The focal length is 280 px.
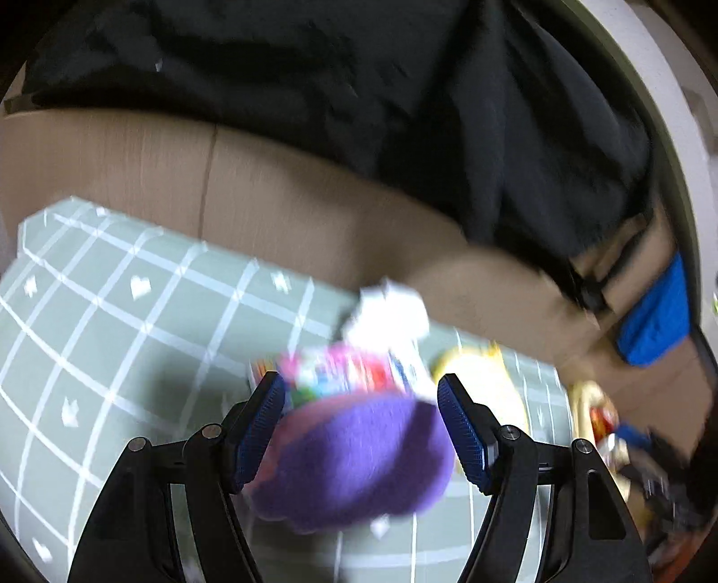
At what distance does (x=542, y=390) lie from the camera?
0.858ft

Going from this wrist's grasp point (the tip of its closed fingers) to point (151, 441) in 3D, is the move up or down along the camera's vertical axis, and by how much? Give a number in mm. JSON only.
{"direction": "down", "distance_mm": 36}

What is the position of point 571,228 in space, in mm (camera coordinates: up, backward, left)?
(56, -158, -159)

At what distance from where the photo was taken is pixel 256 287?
18.7 cm

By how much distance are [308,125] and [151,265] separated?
14.2 cm

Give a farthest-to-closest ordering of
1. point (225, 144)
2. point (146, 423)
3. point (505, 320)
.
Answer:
point (505, 320), point (225, 144), point (146, 423)

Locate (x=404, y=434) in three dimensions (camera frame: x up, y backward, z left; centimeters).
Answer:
(-5.1, -9.8, -1.7)

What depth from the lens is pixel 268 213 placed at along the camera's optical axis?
18.0 centimetres

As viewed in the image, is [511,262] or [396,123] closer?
[396,123]

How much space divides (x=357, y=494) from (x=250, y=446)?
0.045 m

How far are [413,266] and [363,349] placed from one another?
0.263 ft

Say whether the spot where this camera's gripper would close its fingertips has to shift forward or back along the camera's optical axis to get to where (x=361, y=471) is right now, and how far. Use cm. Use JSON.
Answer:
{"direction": "back", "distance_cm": 4.3}

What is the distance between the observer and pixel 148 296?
14.2 cm

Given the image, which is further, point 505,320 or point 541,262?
point 505,320

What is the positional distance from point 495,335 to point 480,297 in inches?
2.44

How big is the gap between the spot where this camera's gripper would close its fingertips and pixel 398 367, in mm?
44

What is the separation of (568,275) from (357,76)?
241 mm

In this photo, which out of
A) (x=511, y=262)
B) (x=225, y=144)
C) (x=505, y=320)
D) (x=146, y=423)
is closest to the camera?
(x=146, y=423)

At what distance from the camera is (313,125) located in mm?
123

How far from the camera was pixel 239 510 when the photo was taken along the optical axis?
0.096 meters

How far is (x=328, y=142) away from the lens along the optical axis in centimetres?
13.2

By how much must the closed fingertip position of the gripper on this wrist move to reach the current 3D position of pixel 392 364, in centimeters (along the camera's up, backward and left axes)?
(-0.4, -3.5, -2.1)

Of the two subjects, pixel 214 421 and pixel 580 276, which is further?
pixel 580 276

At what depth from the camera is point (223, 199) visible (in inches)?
6.73

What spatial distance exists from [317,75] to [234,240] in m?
0.136

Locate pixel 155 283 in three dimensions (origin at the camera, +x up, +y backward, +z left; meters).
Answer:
(0.013, -0.149, 0.138)

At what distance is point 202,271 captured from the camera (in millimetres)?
174
